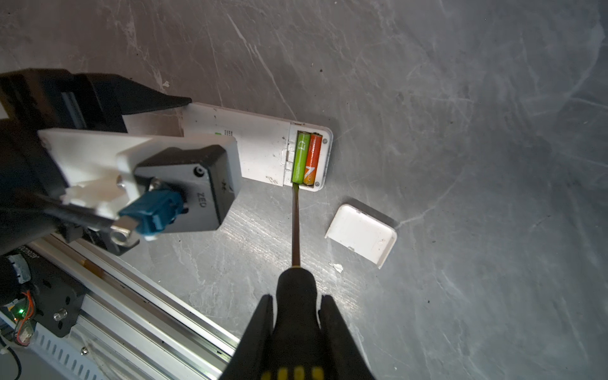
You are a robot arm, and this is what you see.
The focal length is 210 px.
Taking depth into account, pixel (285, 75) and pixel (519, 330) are 29.6 centimeters apart.
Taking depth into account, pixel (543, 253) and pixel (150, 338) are 40.8 centimeters apart.
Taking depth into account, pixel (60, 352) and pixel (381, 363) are 40.1 centimeters apart.
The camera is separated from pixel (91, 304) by 26.9 centimeters.
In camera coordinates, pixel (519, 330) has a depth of 18.4 centimeters.
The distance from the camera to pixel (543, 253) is 17.7 centimeters.
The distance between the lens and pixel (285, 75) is 20.3 centimeters.
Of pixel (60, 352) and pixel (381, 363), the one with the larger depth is pixel (60, 352).
